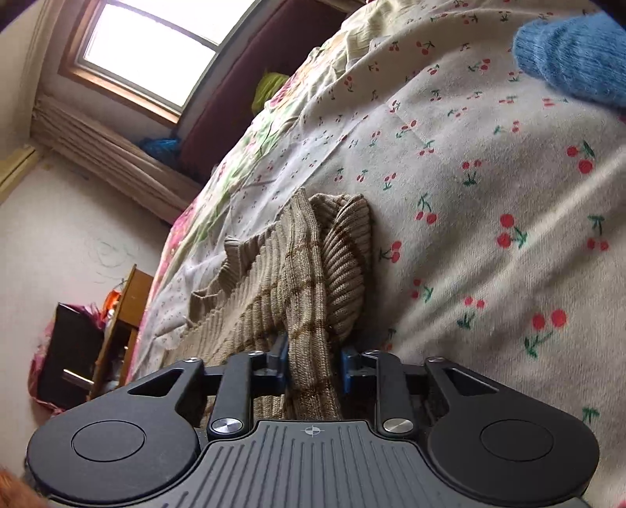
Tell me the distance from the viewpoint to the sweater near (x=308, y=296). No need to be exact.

approximately 13 cm

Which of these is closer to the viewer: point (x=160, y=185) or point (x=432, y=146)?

point (x=432, y=146)

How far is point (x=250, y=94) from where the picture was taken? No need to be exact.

approximately 169 cm

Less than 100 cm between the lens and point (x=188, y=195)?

no

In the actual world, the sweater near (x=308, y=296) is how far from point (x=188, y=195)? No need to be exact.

approximately 237 cm

